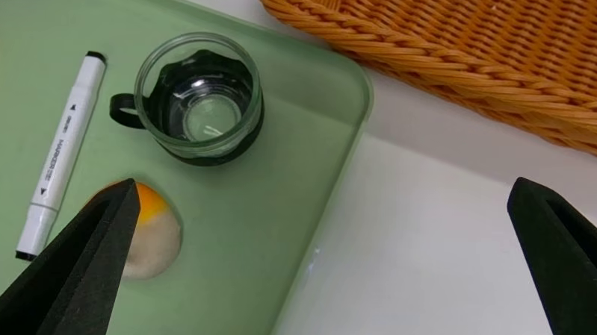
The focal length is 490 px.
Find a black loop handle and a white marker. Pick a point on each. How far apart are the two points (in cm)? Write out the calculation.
Black loop handle: at (122, 101), depth ≈ 30.2 cm
White marker: at (58, 164), depth ≈ 32.4 cm
Difference across the image ≈ 6.2 cm
Depth difference = 32.4 − 30.2 = 2.2 cm
Distance = √(difference across the image² + depth difference²) = √(6.2² + 2.2²) = 6.6 cm
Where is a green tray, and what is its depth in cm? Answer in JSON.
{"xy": [55, 11], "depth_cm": 37.1}
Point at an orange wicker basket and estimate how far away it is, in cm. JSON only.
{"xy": [583, 39], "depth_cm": 32.2}
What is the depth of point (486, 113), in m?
0.323
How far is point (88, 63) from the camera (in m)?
0.343
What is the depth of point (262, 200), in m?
0.324
